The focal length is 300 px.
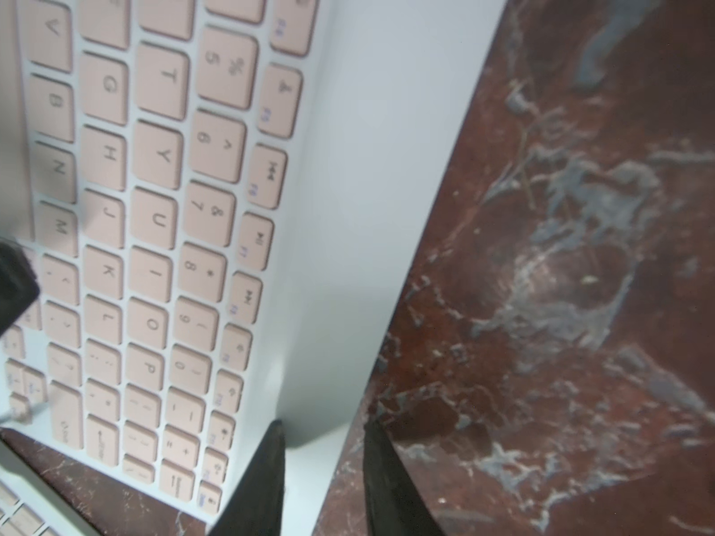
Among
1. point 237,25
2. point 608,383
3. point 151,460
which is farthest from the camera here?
point 151,460

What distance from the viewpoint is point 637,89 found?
0.223 ft

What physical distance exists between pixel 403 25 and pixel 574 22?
3.4 cm

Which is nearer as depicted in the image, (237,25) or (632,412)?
(237,25)

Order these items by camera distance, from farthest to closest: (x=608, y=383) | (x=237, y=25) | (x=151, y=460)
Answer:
(x=151, y=460) → (x=608, y=383) → (x=237, y=25)

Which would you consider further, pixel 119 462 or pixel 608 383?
pixel 119 462

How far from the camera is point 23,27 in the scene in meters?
0.069

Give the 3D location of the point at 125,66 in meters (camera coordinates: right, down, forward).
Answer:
(-0.060, -0.048, 0.070)

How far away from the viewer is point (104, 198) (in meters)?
0.080

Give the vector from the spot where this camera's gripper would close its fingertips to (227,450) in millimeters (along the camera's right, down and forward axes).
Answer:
(-36, 12, 10)

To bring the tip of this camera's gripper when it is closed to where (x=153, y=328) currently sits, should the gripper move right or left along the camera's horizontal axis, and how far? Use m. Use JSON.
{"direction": "left", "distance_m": 0.056}

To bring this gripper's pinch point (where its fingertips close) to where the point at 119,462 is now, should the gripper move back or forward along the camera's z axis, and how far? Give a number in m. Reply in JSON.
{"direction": "forward", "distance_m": 0.018}

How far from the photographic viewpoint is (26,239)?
0.087 meters

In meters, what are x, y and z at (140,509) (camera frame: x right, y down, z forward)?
(-0.100, 0.104, 0.128)

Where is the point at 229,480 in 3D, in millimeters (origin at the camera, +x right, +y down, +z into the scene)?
(-49, 74, 109)

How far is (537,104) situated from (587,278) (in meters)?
0.040

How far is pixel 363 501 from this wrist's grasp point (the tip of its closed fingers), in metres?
0.034

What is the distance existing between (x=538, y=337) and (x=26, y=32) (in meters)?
0.155

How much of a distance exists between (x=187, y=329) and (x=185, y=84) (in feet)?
0.216

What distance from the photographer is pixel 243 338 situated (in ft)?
0.296

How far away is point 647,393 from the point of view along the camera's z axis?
87mm

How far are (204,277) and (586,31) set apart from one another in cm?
10.5

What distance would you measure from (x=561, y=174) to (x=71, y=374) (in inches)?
6.54

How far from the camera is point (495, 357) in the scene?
89 millimetres

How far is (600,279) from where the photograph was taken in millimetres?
80

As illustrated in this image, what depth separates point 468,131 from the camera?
73mm
